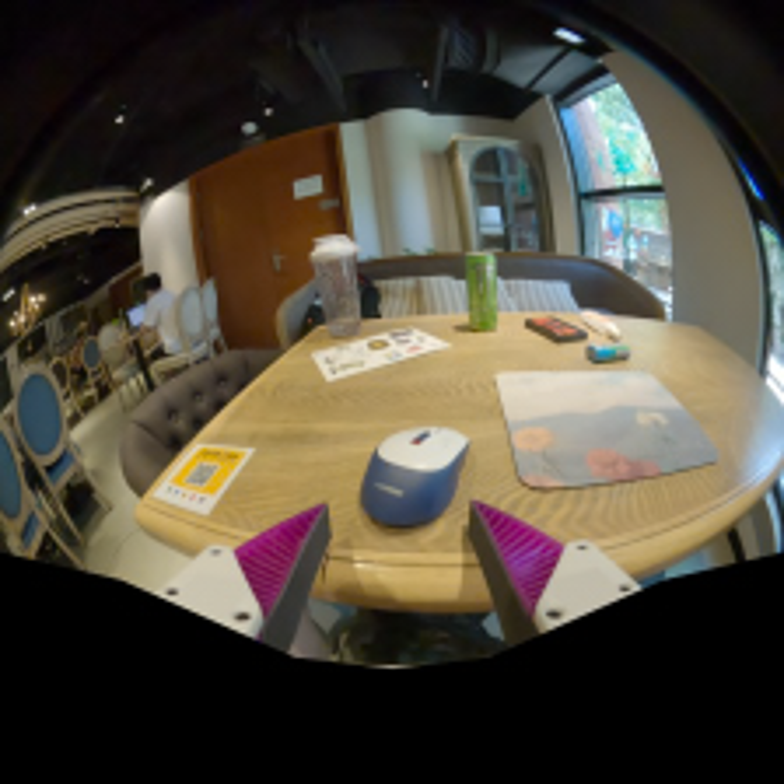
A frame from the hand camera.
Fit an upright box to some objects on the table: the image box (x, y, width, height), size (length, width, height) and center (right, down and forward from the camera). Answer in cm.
1. blue and white computer mouse: [360, 427, 109, 101], [9.3, 6.0, 3.5], [2.1, 6.4, 22.7] cm

